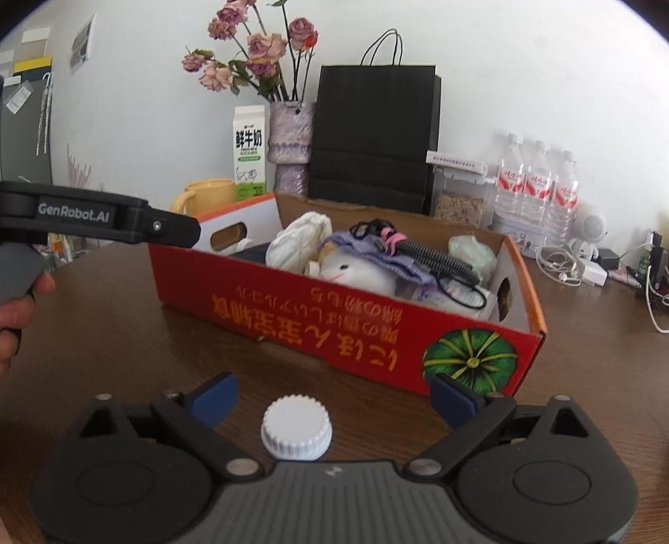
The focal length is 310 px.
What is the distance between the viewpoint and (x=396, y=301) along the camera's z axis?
6.77 inches

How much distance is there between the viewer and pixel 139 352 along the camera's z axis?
0.218 metres

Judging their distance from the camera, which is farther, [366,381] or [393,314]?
[366,381]

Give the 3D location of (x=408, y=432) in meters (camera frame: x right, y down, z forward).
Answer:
(0.045, 0.079, 0.175)

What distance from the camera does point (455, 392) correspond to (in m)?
0.105

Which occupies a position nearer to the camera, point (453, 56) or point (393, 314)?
point (393, 314)

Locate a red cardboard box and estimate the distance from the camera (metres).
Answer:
(335,322), 0.198 metres

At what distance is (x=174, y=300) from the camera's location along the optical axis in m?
0.267

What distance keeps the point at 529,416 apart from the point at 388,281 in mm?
162

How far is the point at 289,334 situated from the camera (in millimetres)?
221

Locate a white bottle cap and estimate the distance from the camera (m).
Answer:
(297, 427), 0.155 m

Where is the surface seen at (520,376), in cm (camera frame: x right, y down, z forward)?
(11.2, 4.5, 16.1)

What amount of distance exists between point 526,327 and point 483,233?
0.641 feet

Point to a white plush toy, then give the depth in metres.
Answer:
(356, 272), 0.229 metres

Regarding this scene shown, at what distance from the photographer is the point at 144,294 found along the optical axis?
299 millimetres

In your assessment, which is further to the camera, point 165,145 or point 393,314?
point 165,145

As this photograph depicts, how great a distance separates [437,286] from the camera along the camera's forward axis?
22.3 cm

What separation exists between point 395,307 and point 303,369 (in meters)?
0.085

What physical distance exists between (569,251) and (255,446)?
0.669 m

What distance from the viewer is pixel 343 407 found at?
191mm

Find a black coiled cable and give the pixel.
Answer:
[439,260]
